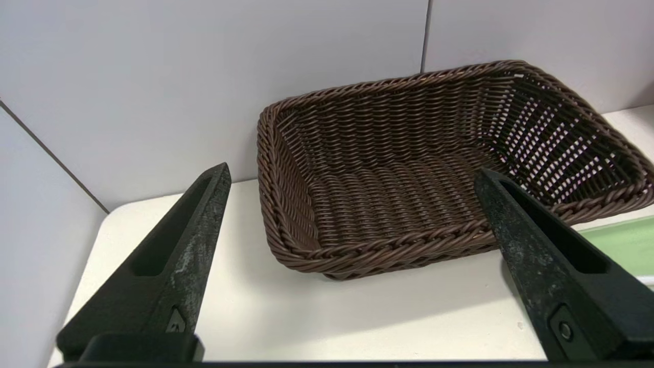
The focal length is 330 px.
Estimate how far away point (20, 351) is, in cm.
27.8
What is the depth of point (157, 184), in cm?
40.8
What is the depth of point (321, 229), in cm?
34.3
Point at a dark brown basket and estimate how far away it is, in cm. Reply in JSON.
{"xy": [375, 147], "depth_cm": 38.3}
